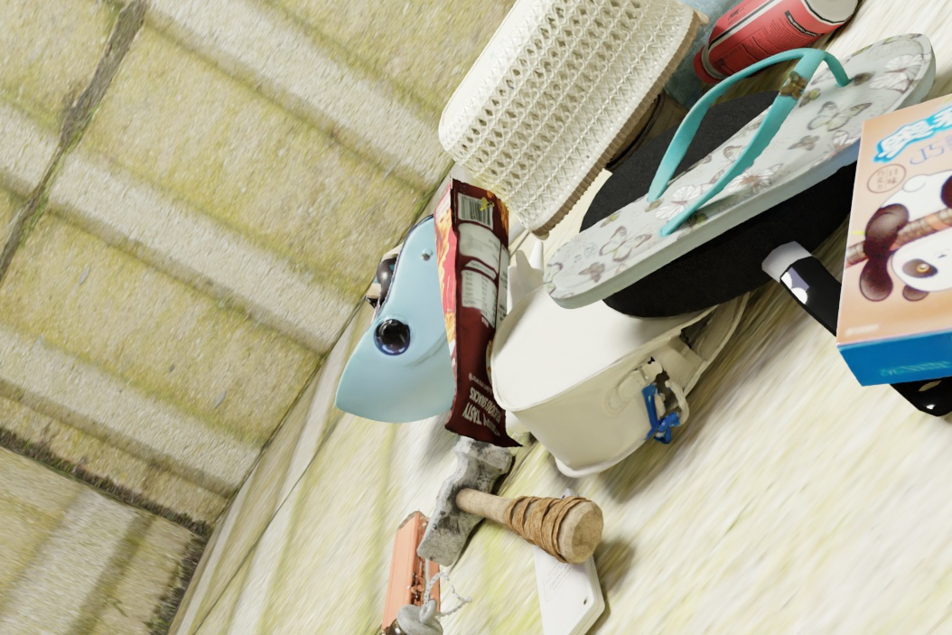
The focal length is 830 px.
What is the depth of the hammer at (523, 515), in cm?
65.0
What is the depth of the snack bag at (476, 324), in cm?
67.4
